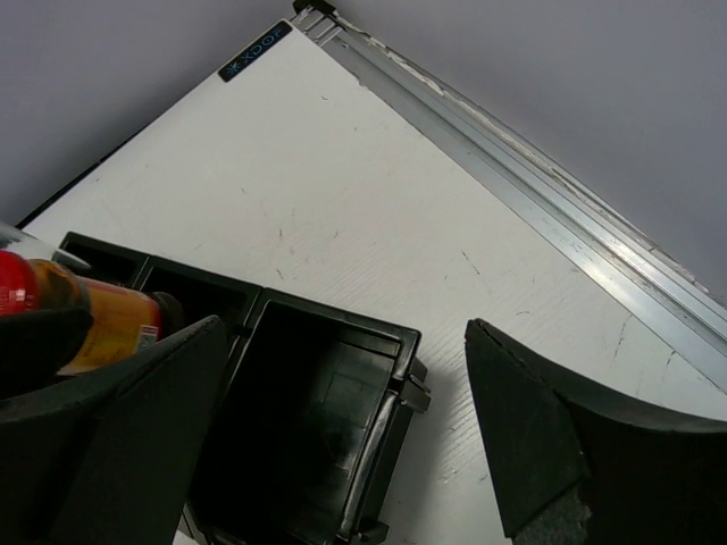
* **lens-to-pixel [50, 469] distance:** 7 cm
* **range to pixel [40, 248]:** 33 cm
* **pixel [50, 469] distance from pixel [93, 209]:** 58 cm
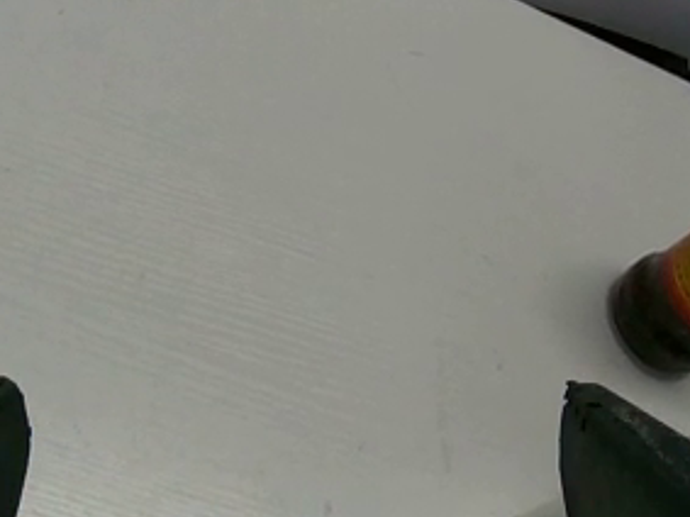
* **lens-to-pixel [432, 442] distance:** 43 cm
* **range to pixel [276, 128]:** 48 cm
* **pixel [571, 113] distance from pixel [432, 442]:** 24 cm
